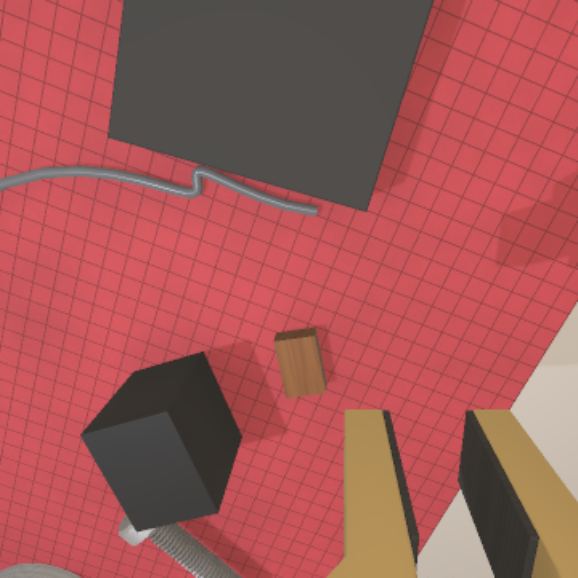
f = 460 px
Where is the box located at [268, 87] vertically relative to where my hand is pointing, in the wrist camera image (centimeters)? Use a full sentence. In the wrist view, the vertical jog that puts the tool tip in line with the box located at [268, 87] is 9.0 cm up.
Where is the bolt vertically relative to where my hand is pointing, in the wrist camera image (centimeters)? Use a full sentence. In the wrist view, the vertical jog that puts the tool tip in line with the bolt is 16.0 cm down.
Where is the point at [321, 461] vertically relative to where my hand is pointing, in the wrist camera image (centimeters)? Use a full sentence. In the wrist view, the vertical jog that puts the tool tip in line with the point at [321, 461] is 11.0 cm down.
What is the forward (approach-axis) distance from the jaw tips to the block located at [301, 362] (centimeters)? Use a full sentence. The forward offset of the block located at [301, 362] from the gripper's fingertips along the gripper's pointing direction is 11.4 cm.
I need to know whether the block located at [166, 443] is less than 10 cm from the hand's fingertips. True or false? False.
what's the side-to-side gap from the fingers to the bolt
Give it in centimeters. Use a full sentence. The lateral shift required before the jaws line up with the bolt is 10.8 cm left.
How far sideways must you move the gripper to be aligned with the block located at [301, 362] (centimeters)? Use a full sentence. Centering the tool tip on the block located at [301, 362] calls for a sideways translation of 3.6 cm left.
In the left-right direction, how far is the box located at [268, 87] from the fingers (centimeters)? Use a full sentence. The lateral move that lines the hand up with the box located at [268, 87] is 4.6 cm left.
